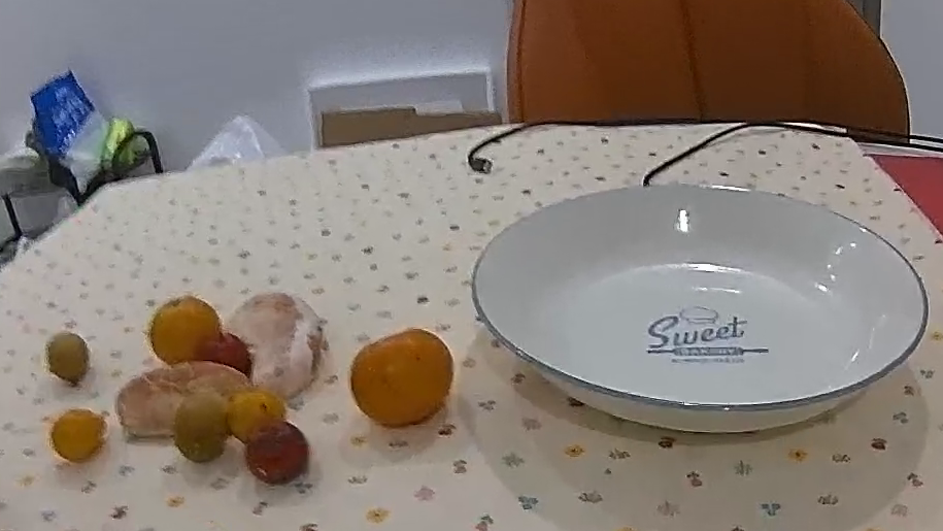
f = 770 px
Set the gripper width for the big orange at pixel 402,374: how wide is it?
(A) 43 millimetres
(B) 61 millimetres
(A)

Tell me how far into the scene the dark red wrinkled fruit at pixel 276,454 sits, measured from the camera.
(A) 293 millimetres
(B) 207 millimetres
(A)

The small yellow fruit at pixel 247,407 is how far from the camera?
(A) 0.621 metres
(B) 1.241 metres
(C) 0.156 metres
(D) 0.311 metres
(D)

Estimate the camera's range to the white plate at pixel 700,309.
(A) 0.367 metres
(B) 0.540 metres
(A)

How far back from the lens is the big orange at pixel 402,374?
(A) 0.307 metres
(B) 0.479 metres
(A)

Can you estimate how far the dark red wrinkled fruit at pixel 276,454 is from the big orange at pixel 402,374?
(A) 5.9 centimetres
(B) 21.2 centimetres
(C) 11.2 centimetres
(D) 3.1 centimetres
(A)

